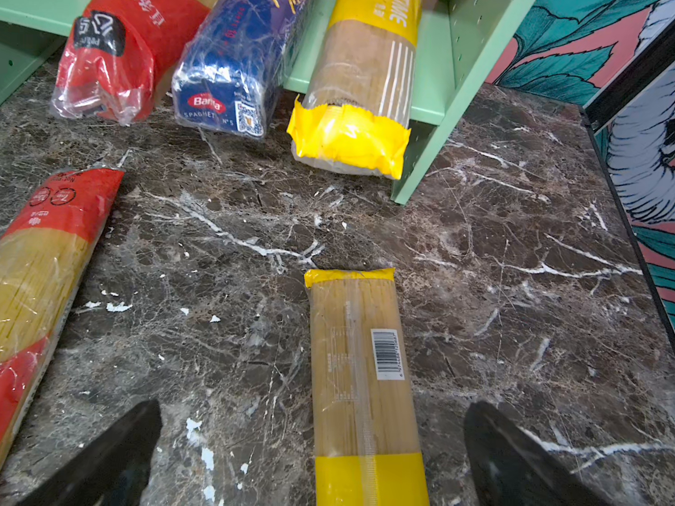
From the fingertips, how far forward (along the gripper axis) is the blue Barilla pack near (237,59)?

6.0 inches.

From the fingertips, how far forward (along the gripper axis) is the yellow-ended pack near (367,446)?

2.9 inches.

How far sideways must you move the gripper to be aligned with the blue Barilla pack near (237,59)?

1.6 inches to the left.

gripper has to go right for the yellow-ended pack near (367,446)? Answer yes or no.

Yes.

Quick one: in the hand's frame, is the blue Barilla pack near (237,59) up or down from the tool line, and how far?

3.8 inches up.

